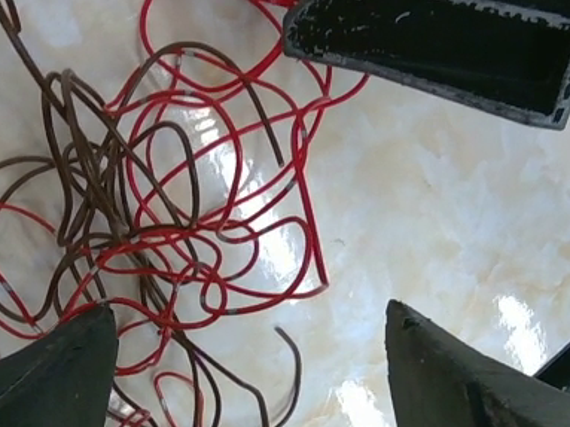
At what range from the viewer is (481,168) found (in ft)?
0.893

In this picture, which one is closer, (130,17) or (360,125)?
(130,17)

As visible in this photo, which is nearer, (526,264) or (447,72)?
(447,72)

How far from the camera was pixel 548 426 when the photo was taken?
2.93 inches

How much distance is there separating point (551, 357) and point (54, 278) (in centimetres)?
25.3

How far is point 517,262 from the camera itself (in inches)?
11.36

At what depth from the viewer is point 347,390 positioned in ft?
0.819

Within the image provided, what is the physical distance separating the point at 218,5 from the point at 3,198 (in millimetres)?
99

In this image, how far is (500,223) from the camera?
0.922 feet

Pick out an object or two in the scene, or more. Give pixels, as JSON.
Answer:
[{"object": "cables", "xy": [133, 214]}]

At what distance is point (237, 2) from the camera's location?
211 millimetres

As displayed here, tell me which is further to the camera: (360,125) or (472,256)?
(472,256)

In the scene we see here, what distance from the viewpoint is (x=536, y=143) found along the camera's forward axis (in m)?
0.287

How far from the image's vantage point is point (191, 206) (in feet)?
0.688

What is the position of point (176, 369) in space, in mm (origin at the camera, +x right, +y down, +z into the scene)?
(-41, 58, 212)

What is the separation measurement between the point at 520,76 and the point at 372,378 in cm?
15.1

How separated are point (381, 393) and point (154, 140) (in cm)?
14.9

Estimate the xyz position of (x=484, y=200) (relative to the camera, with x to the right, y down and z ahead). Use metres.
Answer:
(0.091, -0.006, 0.275)
